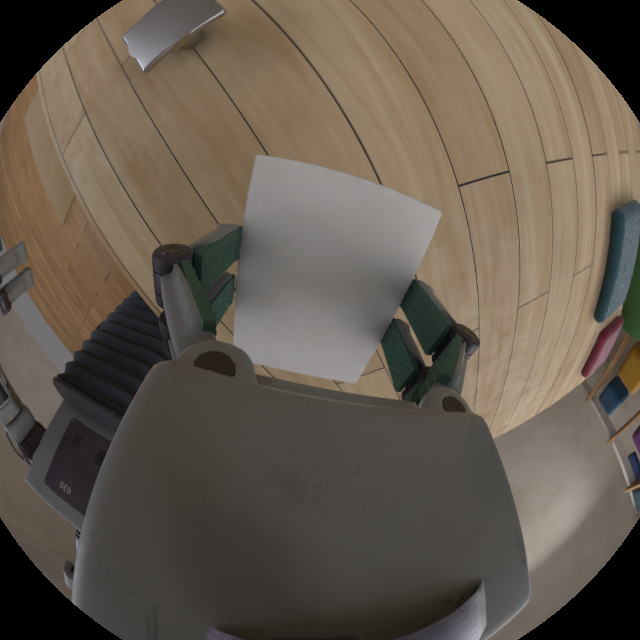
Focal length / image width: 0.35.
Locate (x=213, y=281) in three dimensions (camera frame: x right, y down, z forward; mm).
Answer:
(-48, -17, 93)

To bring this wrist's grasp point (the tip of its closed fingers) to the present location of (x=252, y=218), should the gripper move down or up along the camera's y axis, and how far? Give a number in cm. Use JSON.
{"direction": "up", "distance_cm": 3.7}

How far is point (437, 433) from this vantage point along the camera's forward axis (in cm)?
3.8

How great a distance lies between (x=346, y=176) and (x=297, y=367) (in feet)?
0.430

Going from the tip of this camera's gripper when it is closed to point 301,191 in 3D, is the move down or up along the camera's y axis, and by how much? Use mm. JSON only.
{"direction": "up", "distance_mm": 47}

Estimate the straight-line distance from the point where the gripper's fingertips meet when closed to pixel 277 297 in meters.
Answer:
0.026

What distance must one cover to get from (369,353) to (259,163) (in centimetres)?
13.7

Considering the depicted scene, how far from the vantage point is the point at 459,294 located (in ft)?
1.022

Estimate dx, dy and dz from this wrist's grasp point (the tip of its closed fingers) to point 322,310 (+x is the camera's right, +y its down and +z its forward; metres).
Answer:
(0.001, 0.010, 0.009)

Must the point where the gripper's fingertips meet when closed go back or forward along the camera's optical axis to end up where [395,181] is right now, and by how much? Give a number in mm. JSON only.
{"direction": "forward", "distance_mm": 95}

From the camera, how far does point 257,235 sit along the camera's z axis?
4.35 inches

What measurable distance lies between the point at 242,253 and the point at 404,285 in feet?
0.308

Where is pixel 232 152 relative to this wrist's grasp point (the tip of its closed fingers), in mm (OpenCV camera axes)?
(-103, -181, 73)

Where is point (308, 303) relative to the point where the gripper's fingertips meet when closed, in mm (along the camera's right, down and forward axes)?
(-7, 6, 6)

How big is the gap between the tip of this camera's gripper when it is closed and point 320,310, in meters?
0.013

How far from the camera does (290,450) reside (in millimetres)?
29

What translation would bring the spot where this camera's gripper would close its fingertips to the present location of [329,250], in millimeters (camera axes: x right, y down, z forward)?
(5, -21, -13)

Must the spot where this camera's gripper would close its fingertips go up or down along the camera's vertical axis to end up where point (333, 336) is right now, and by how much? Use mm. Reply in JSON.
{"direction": "down", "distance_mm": 26}

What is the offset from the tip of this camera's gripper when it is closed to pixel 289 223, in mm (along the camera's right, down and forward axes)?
(-15, -33, -21)

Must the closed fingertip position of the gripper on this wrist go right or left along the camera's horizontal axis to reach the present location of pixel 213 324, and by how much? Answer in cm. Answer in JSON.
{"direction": "left", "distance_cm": 2.6}
